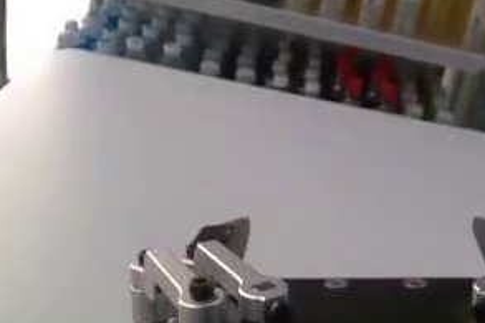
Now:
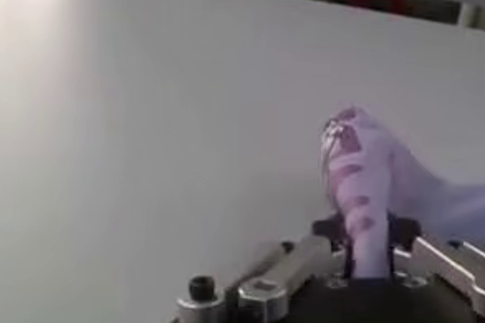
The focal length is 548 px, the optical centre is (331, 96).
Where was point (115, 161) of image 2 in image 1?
[122, 317]
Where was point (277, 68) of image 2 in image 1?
[274, 189]
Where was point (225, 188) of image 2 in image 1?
out of view
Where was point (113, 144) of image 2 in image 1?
[120, 296]
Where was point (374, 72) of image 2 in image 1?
[367, 189]
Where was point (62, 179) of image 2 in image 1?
out of view
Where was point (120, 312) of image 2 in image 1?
out of view
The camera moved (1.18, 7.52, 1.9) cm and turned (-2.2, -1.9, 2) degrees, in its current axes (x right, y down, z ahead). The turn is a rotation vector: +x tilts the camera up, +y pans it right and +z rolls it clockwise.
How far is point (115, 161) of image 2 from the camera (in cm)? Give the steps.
Same point in image 1: (122, 317)
Lens distortion: small
Without the rotation = (122, 317) rotated by (2.2, 1.9, -2) degrees = (153, 297)
Disparity in y = 297 - 161 = 136 px
Pixels from centre = 297 - 96 = 201 px
Depth = (focal length * move down - pixels from centre * move ahead) / disparity = (548 * 7.52 - 201 * 1.9) / 136 = (4120.96 - 381.9) / 136 = 3739.06 / 136 = 27.5 cm
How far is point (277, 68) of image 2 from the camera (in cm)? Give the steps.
Same point in image 1: (274, 189)
Lens distortion: small
Without the rotation = (274, 189) rotated by (2.2, 1.9, -2) degrees = (295, 169)
Disparity in y = 169 - 68 = 101 px
Pixels from centre = 169 - 96 = 73 px
Depth = (focal length * move down - pixels from centre * move ahead) / disparity = (548 * 7.52 - 73 * 1.9) / 101 = (4120.96 - 138.7) / 101 = 3982.26 / 101 = 39.4 cm
